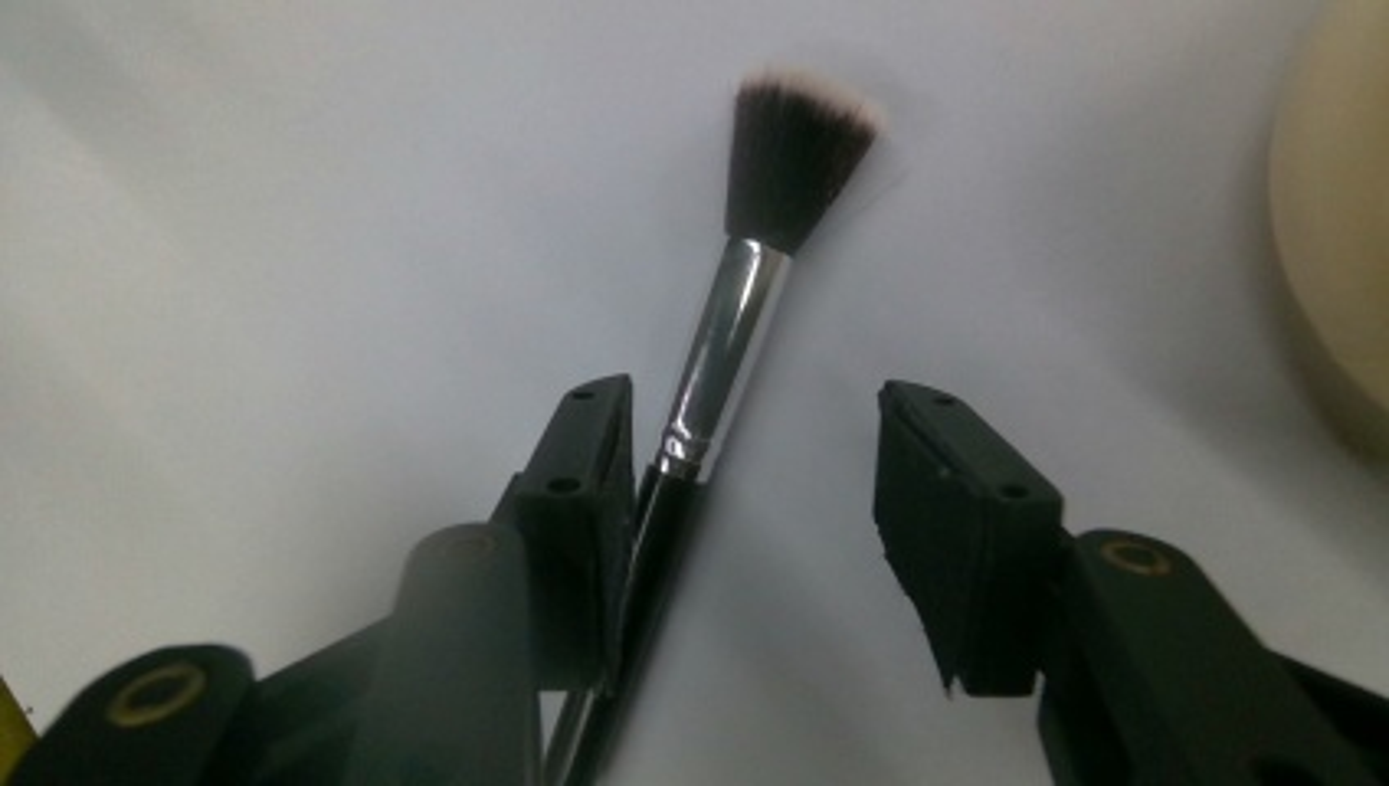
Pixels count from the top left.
**Please report the distance between the lens and the silver ferrule. Report lengths in inches.**
approx. 5.1in

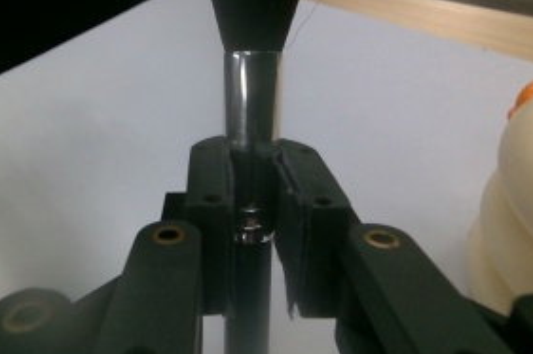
**Please report the distance between the lens and the silver ferrule near (251, 67). Report lengths in inches.**
approx. 3.1in

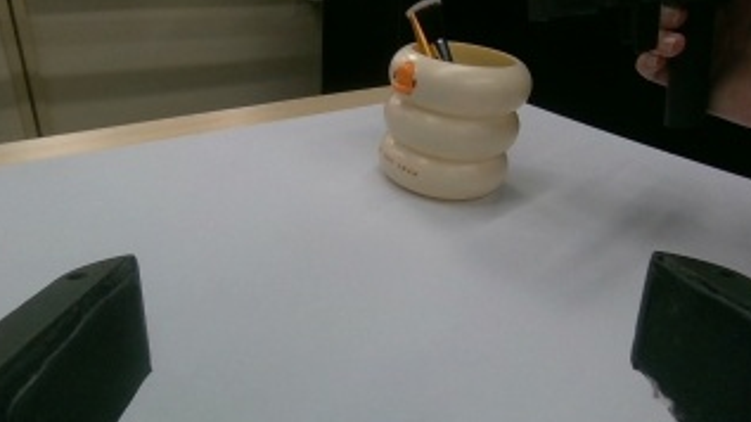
**Please report the distance between the lens and the cream ribbed holder. Report lengths in inches.**
approx. 13.4in

